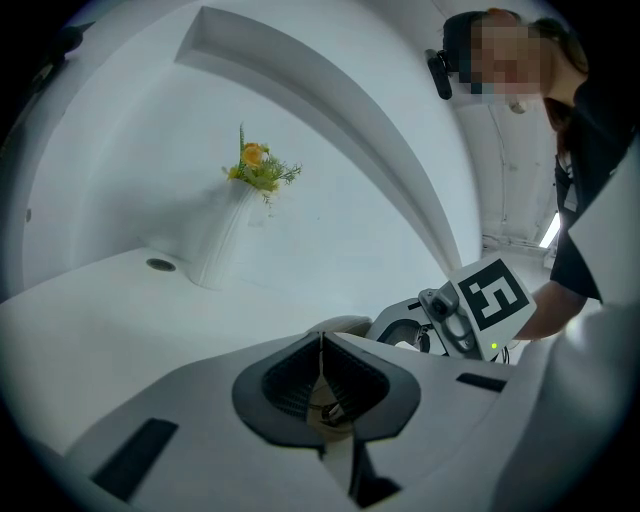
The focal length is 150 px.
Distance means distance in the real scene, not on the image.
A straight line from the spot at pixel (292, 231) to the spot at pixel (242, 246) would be 16.7 cm long.
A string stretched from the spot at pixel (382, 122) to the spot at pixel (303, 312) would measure 74.5 cm.
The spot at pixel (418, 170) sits 60.4 cm from the camera.
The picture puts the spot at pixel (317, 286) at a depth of 58.6 cm.
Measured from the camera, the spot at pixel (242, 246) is 42.2 cm away.
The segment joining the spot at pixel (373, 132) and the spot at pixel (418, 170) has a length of 28.8 cm.
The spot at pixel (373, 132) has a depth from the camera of 51.9 cm.
